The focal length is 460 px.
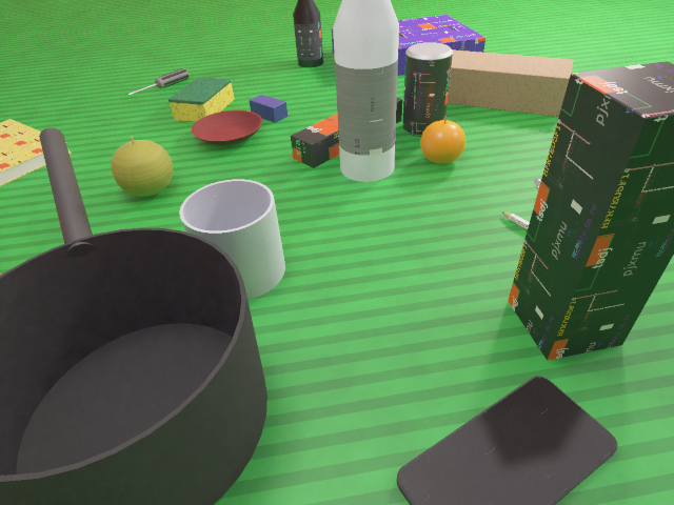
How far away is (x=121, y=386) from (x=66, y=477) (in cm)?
17.0

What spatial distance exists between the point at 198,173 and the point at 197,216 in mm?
216

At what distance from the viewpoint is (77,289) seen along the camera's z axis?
0.38 m

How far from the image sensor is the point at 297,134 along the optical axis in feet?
2.15

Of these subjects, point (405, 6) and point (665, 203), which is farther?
point (405, 6)

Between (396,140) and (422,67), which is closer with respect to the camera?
(422,67)

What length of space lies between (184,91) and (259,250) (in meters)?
0.50

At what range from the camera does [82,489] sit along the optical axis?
0.778 ft

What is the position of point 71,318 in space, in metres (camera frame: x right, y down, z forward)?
(-0.226, 0.056, 0.390)

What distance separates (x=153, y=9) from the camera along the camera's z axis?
145.3 centimetres

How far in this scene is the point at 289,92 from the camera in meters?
0.88

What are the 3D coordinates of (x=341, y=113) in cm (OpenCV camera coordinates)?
(0.6, -17.5, 57.6)

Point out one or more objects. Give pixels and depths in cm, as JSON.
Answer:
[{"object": "box", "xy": [509, 82], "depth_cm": 73.8}, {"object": "bowl", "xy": [226, 127], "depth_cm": 76.3}, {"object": "mug", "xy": [245, 241], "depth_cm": 42.0}]

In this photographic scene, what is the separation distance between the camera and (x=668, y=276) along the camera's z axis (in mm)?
459

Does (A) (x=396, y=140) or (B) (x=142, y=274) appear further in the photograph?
(A) (x=396, y=140)

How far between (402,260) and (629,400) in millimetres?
235

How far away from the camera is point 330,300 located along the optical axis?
45.8 centimetres

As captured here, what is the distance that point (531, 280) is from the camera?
0.40 metres
